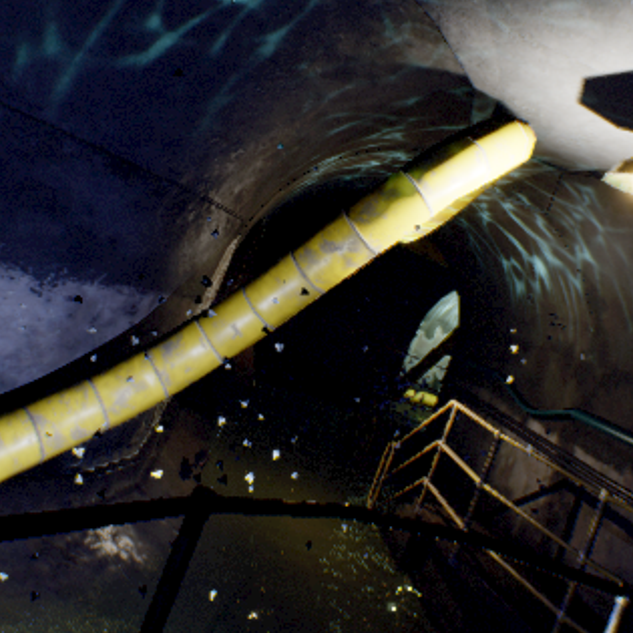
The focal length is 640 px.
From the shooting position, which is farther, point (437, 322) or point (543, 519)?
point (437, 322)

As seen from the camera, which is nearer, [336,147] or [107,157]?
[107,157]

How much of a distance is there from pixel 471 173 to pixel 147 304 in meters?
2.78

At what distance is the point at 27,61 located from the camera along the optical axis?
368 centimetres

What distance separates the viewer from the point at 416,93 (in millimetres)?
5339

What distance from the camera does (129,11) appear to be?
375 cm

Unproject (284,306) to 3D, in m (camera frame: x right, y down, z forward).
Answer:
(-0.25, -0.10, 4.79)

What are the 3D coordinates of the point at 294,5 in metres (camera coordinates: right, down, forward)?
(-0.14, -2.06, 4.00)

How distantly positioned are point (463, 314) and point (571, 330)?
431cm

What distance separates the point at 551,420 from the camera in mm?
8541

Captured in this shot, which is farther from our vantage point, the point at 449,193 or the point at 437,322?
the point at 437,322

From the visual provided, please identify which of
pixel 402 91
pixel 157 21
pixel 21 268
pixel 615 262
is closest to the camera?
pixel 157 21

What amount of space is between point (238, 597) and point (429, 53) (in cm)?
497

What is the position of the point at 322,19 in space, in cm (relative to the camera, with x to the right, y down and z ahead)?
(4, -203, 415)

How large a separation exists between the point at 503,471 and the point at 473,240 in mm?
3569

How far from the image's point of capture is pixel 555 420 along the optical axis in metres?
8.44

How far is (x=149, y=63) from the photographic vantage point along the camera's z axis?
4.10m

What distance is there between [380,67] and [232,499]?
12.6 feet

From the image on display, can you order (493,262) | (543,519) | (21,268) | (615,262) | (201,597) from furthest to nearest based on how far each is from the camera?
(493,262) > (543,519) > (615,262) > (201,597) > (21,268)

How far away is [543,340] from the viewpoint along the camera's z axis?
9.16 metres

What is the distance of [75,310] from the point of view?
15.6ft

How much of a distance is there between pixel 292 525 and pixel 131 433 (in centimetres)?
312

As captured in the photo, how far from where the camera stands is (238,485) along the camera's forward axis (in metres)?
8.57
